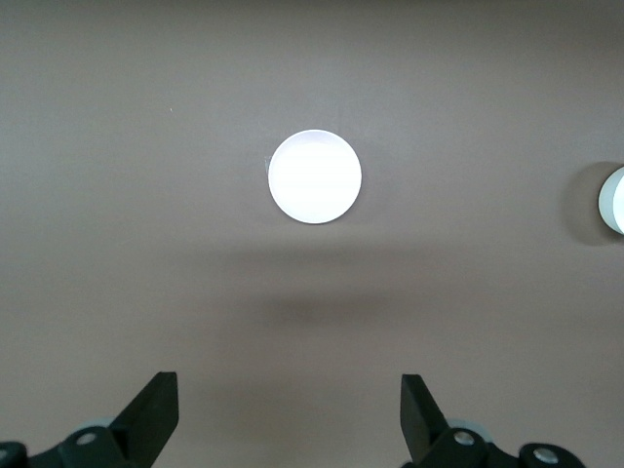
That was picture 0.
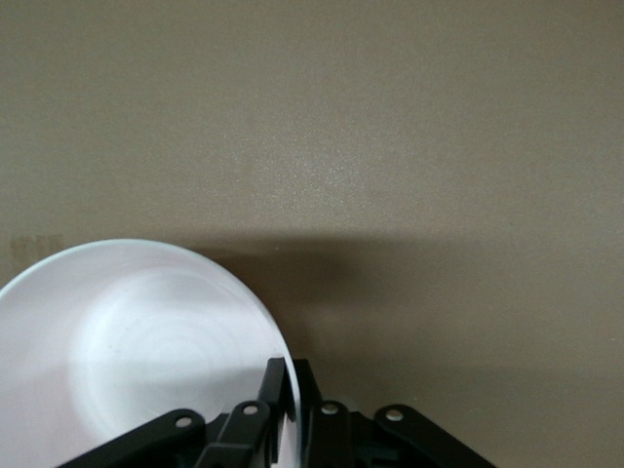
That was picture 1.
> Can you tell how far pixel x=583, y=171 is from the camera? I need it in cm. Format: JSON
{"result_cm": 16.6}
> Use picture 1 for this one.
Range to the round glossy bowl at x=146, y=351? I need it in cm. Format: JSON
{"result_cm": 17.7}
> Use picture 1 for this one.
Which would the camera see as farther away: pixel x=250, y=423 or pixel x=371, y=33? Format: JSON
{"result": "pixel x=371, y=33"}
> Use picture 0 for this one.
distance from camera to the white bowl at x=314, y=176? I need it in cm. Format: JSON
{"result_cm": 52.7}
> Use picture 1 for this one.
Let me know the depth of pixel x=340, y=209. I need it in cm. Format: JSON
{"result_cm": 16.5}
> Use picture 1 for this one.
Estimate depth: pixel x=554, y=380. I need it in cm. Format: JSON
{"result_cm": 16.9}
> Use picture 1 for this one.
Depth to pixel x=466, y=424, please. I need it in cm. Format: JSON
{"result_cm": 16.9}
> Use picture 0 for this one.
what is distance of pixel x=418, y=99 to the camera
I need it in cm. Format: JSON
{"result_cm": 51.4}
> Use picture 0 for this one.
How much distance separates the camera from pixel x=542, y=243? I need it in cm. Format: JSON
{"result_cm": 53.6}
